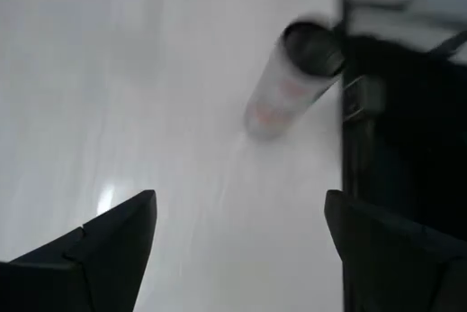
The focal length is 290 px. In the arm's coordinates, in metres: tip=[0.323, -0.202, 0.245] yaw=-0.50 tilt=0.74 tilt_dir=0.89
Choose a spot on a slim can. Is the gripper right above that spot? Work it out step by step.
Slim can: at (292, 78)
Where the gripper would land: (190, 246)
Error right in the image ≈ 0.053 m
Error up in the image ≈ 0.101 m
Image right, in the arm's axes = (cos(yaw), sin(yaw)) = (cos(-0.50), sin(-0.50)) = (0.878, -0.479)
Image up, in the arm's axes = (-sin(yaw), cos(yaw)) = (0.479, 0.878)
Move = error right · image right + error up · image up = 0.053 · (0.878, -0.479) + 0.101 · (0.479, 0.878) = (0.095, 0.063) m
New position = tip + move = (0.323, -0.202) + (0.095, 0.063) = (0.418, -0.139) m
Distance to move = √(0.095² + 0.063²) = 0.114 m
Lined up (within 0.02 m)? 0.114 ≥ 0.02, so no
